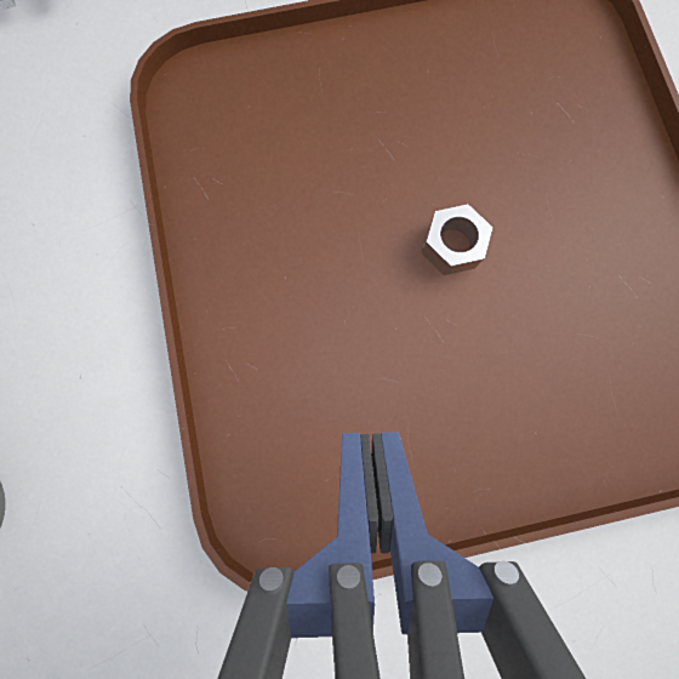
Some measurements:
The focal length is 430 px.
How much reach is still needed along the approach axis to get level with the tray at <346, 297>?
a. 87 mm
b. 133 mm
Answer: a
to reach the nut do the jaws go right?
a. No
b. Yes
Answer: b
Along the approach axis only, how far from the fingertips to the nut?
a. 102 mm
b. 211 mm
Answer: a
Which is closer to the gripper's jaws: the spot at <440, 478>, or the spot at <642, 21>?
a. the spot at <642, 21>
b. the spot at <440, 478>
Answer: b
Distance of the spot at <432, 309> from the gripper fingertips?
a. 150 mm
b. 90 mm
Answer: b
